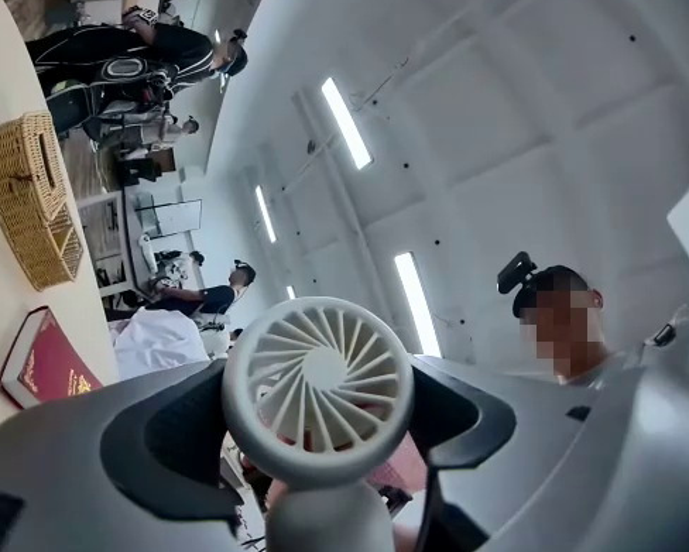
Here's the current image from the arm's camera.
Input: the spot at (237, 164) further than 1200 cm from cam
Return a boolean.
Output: false
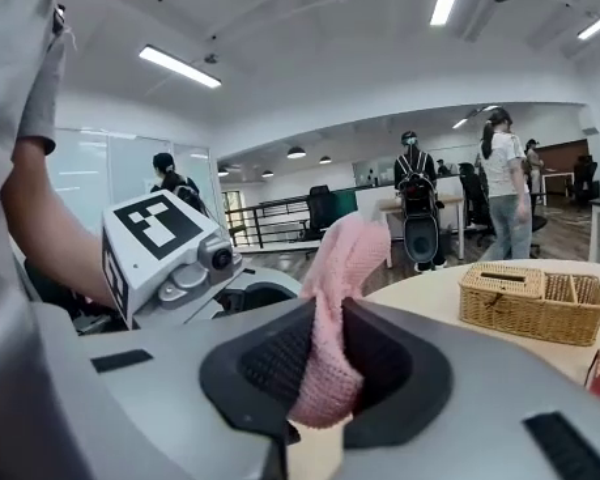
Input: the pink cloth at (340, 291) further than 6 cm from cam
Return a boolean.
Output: true
